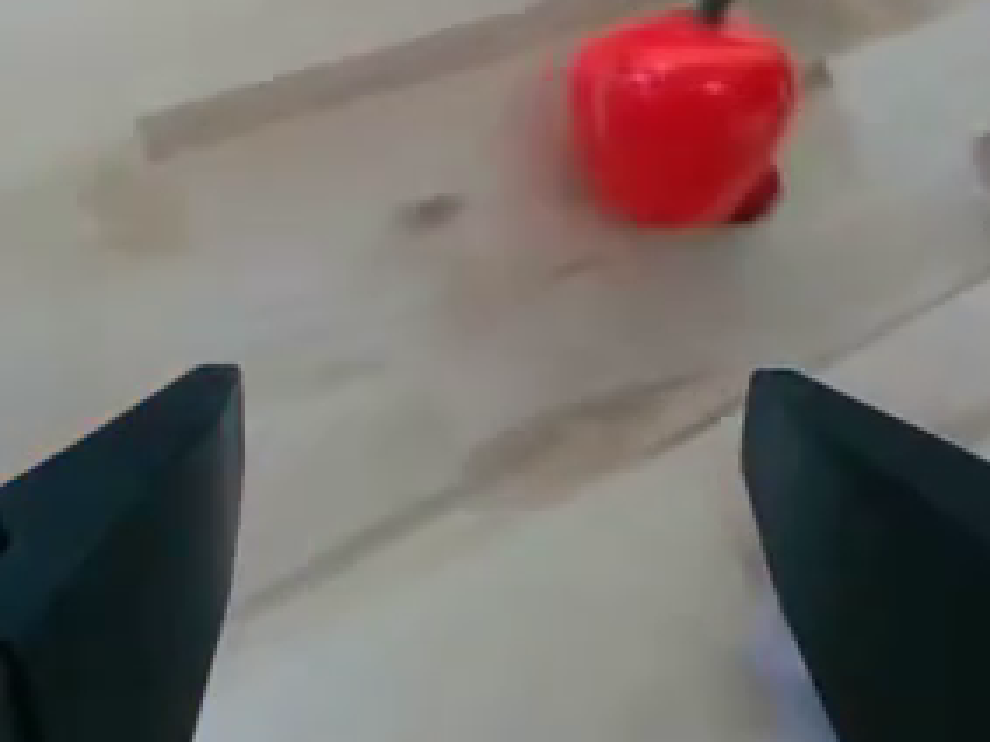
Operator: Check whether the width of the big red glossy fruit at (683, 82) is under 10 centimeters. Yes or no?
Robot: Yes.
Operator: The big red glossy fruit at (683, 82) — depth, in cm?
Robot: 28.6
